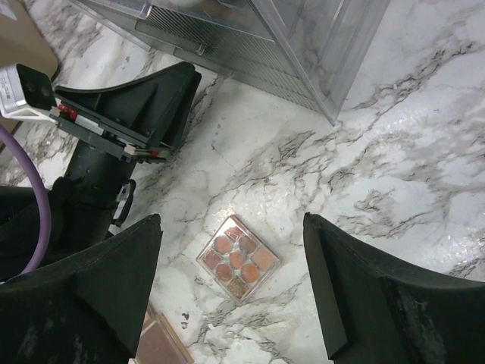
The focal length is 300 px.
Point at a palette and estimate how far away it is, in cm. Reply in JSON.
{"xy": [236, 258], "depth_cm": 31.2}
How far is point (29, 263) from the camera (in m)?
0.237
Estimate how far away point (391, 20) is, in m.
0.261
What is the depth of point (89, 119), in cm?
26.1
